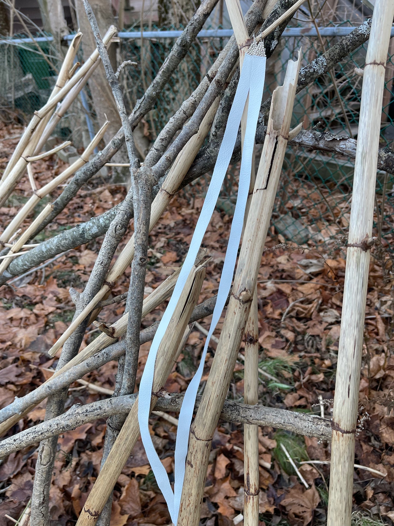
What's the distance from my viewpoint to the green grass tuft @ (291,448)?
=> 93.0 centimeters
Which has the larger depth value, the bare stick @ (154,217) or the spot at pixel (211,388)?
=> the bare stick @ (154,217)
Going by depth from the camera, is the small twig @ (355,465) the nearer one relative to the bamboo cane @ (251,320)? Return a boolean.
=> false
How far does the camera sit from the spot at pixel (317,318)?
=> 123.3 centimeters
